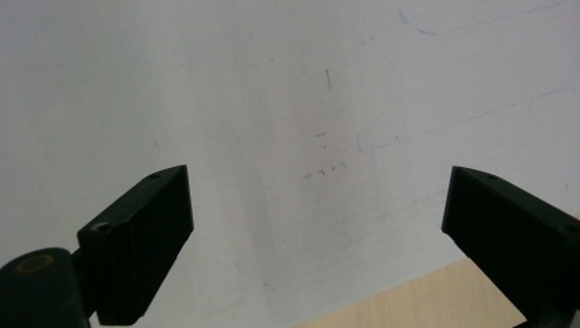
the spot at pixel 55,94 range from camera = 17.5 cm
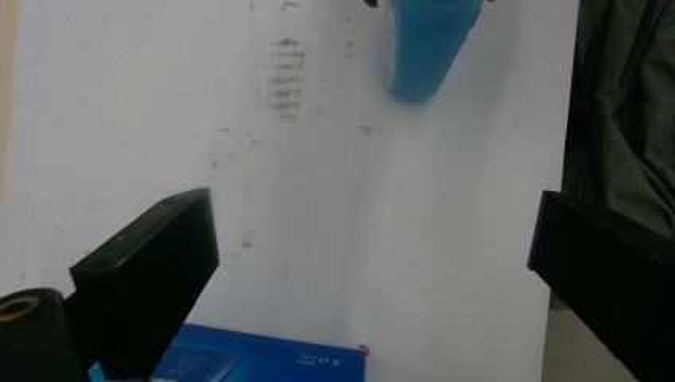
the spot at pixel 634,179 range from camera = 35.4 cm
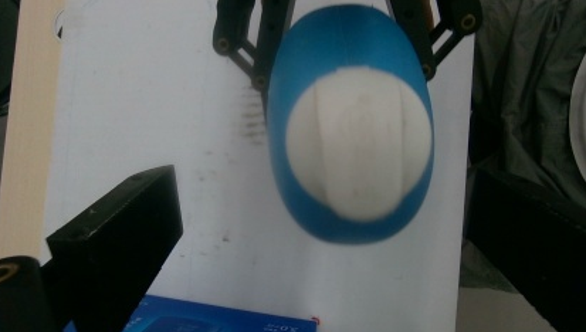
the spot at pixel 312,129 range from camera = 7.4 cm
